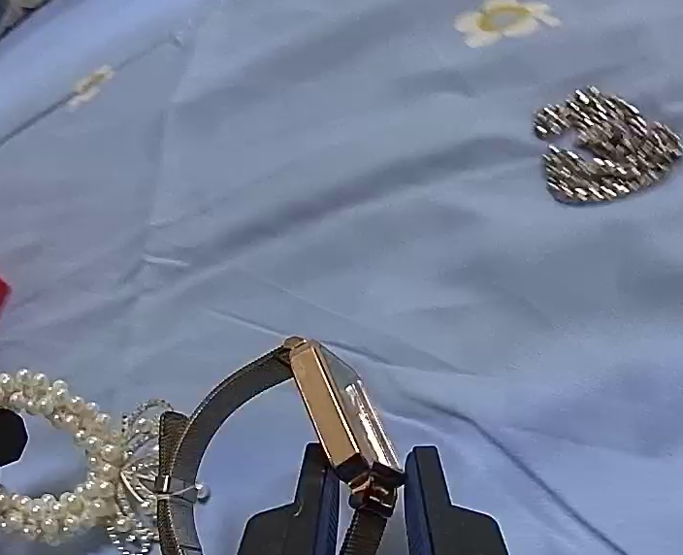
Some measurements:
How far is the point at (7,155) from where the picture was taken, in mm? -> 446 millimetres
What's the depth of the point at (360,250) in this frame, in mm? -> 211 millimetres
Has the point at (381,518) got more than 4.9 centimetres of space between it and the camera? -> Yes
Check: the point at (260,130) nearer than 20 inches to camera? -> Yes
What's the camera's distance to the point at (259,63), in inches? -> 12.7 inches
